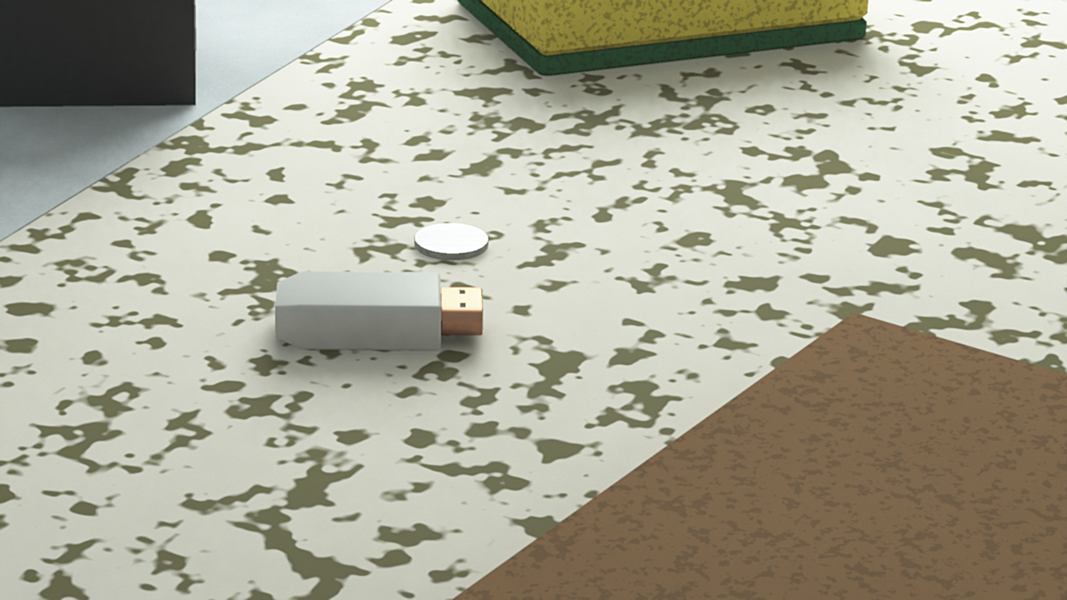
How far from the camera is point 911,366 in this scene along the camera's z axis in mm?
662

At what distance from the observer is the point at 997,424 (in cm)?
63.8

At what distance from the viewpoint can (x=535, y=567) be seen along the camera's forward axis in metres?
0.578

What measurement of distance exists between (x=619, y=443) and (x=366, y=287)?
8.0 centimetres

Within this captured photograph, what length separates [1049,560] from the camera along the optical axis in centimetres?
58.7

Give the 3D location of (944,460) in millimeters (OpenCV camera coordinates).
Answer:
(84, 33, 623)

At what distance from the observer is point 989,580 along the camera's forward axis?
579 mm

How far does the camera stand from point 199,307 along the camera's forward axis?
730 millimetres

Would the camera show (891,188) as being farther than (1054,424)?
Yes

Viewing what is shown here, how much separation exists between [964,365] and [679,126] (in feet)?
0.657

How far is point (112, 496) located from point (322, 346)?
0.083 meters

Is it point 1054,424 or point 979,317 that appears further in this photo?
point 979,317

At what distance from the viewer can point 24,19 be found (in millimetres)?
833

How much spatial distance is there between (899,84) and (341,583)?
0.327 metres

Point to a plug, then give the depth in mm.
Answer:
[373, 311], 706 mm

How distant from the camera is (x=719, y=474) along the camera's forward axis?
61.4 centimetres

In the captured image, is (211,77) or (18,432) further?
(211,77)

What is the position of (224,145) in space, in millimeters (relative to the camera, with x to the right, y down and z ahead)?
(-84, -42, 823)
